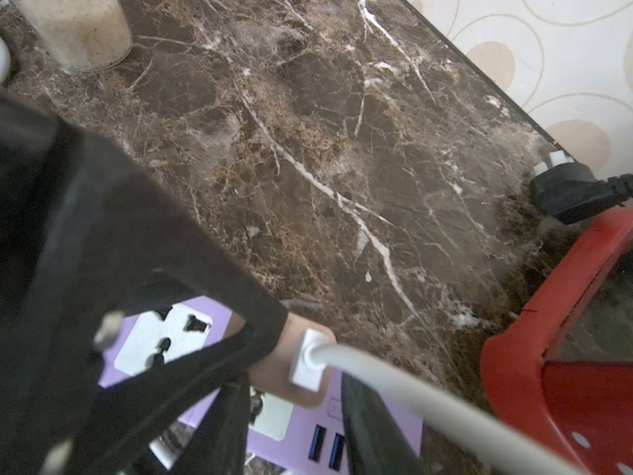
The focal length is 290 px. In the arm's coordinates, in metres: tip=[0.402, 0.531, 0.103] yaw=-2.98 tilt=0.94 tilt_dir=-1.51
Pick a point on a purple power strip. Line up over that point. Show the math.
Purple power strip: pixel (286, 452)
Spot straight below the gripper: (297, 379)
Gap right in the image ~ 0.003 m
Gap up in the image ~ -0.028 m
Image right, in the arm's axes = (cos(yaw), sin(yaw)) = (cos(-2.98), sin(-2.98)) = (-0.987, -0.161)
Image up, in the arm's axes = (-sin(yaw), cos(yaw)) = (0.161, -0.987)
Move = gap right * image right + gap up * image up = 0.003 * (-0.987, -0.161) + (-0.028) * (0.161, -0.987) = (-0.007, 0.027) m
Goal = tip + move = (0.402, 0.531) + (-0.007, 0.027) = (0.395, 0.558) m
Length of the move = sqrt((-0.007)**2 + 0.027**2) = 0.028 m
Lined up before the move (within 0.02 m)? 0.028 >= 0.02, so no
